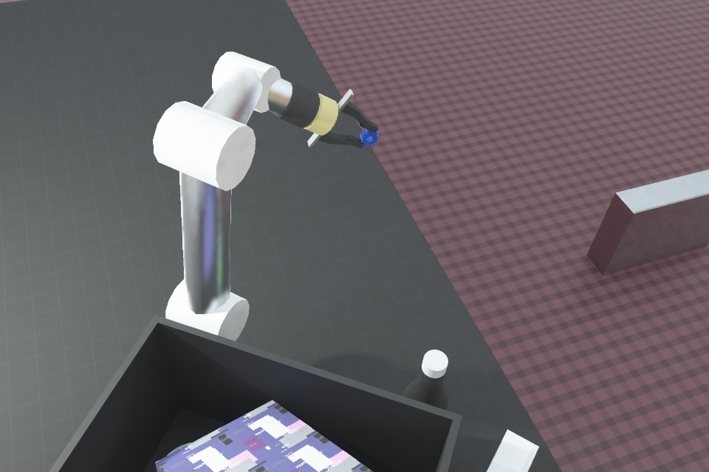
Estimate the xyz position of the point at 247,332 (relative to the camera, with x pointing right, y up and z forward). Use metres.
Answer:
(-0.175, -0.158, 1.124)

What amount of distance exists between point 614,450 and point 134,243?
1485 mm

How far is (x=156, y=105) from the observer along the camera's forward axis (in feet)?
4.977

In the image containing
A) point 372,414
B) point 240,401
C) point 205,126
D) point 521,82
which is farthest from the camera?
point 521,82

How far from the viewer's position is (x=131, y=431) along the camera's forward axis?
87.9cm

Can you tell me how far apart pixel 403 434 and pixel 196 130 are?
1.457 ft

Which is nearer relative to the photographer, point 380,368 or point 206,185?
point 206,185

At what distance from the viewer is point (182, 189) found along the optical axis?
79.4 cm

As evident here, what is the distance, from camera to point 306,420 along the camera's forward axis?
91.9 cm

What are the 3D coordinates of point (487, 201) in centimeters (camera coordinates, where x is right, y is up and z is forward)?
(50.9, 13.2, 264.6)

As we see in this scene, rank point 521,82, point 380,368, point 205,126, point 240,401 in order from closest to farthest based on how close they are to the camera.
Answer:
point 205,126 → point 240,401 → point 380,368 → point 521,82

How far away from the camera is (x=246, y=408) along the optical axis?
0.955 m

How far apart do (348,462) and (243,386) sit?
20.5cm

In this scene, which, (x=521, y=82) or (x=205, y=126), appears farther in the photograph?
(x=521, y=82)

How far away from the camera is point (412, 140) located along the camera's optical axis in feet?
9.421

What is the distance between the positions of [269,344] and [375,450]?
0.922ft

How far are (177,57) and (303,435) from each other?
111.7 centimetres

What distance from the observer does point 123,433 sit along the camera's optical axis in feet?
2.819

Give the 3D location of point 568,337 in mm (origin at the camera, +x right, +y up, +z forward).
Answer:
(693, -329, 2234)

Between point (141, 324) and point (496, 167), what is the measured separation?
194.4 centimetres

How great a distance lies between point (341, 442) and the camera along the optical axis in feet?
3.050

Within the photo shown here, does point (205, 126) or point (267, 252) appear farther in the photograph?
point (267, 252)

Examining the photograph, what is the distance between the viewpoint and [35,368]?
3.476ft
